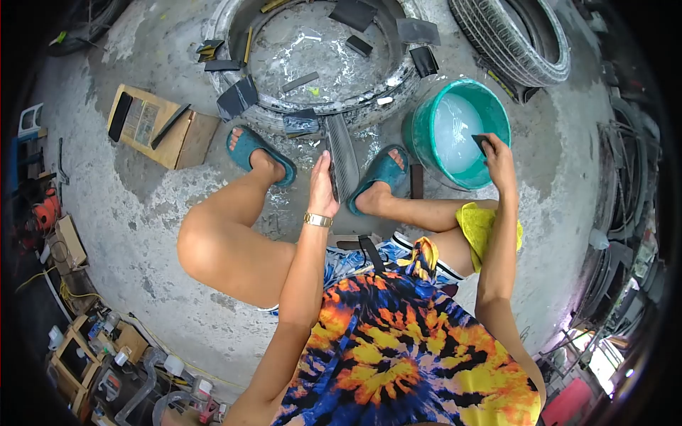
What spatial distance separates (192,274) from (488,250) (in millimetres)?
512

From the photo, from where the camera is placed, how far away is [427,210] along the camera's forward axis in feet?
1.71

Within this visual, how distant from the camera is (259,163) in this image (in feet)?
1.84

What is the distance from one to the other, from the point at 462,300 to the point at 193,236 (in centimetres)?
110.4

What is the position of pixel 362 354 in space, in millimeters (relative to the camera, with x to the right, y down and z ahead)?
(31, 193, 245)

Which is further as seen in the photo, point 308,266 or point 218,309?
point 218,309

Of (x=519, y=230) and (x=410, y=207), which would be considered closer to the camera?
(x=519, y=230)

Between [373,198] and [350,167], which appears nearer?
[350,167]

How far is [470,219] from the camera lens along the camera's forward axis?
1.361 ft

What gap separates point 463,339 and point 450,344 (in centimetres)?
2.3

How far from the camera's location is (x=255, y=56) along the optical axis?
0.55 meters

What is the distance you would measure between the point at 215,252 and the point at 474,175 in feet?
2.10

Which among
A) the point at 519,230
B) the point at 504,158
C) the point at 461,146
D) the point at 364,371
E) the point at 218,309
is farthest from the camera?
the point at 218,309

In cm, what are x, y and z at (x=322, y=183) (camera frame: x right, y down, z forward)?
(-3.2, -4.8, 40.1)

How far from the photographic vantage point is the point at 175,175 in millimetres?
638

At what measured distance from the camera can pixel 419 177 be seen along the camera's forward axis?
708mm

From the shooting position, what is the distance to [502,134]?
461 mm

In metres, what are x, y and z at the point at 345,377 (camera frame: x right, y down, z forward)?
(0.007, 0.200, 0.204)

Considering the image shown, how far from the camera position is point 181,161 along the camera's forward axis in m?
0.49

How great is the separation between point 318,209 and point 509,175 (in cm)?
37.1

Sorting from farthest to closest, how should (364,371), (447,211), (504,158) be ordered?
(447,211)
(504,158)
(364,371)

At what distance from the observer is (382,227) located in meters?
0.78

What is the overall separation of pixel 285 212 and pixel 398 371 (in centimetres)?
62.2
